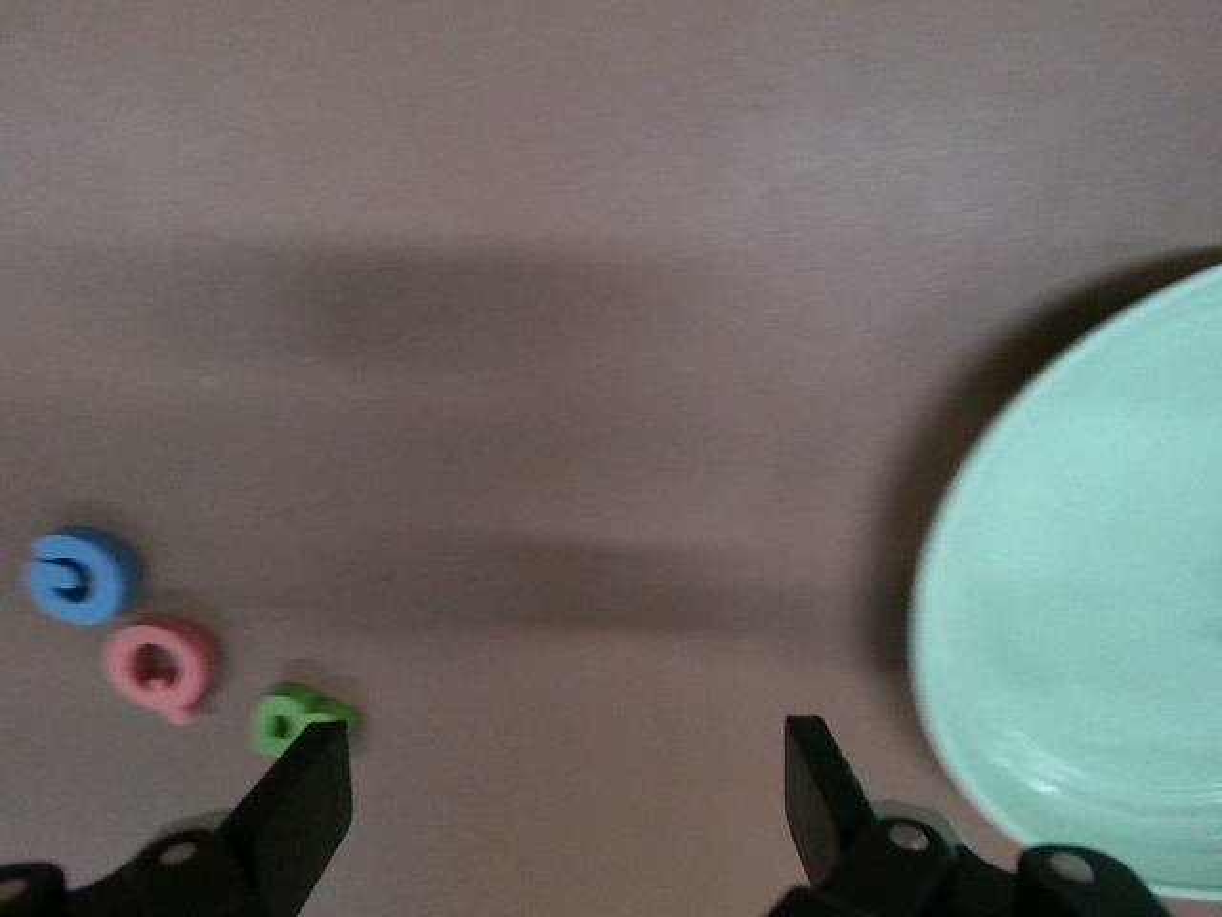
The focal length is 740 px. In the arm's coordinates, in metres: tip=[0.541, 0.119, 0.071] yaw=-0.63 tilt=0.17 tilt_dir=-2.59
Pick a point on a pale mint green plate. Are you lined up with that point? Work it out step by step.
Pale mint green plate: pixel (1066, 602)
Spot straight below the gripper: (594, 585)
Gap right in the picture: about 0.146 m
Gap up in the picture: about -0.001 m
Picture right, in the arm's axes = (cos(yaw), sin(yaw)) = (cos(-0.63), sin(-0.63)) = (0.808, -0.589)
Picture up, in the arm's axes = (-sin(yaw), cos(yaw)) = (0.589, 0.808)
Move = gap right * picture right + gap up * picture up = 0.146 * (0.808, -0.589) + (-0.001) * (0.589, 0.808) = (0.117, -0.087) m
Goal = tip + move = (0.541, 0.119) + (0.117, -0.087) = (0.658, 0.032) m
Distance to move = sqrt(0.117^2 + (-0.087)^2) = 0.146 m
Lined up (within 0.02 m)? 0.146 >= 0.02, so no
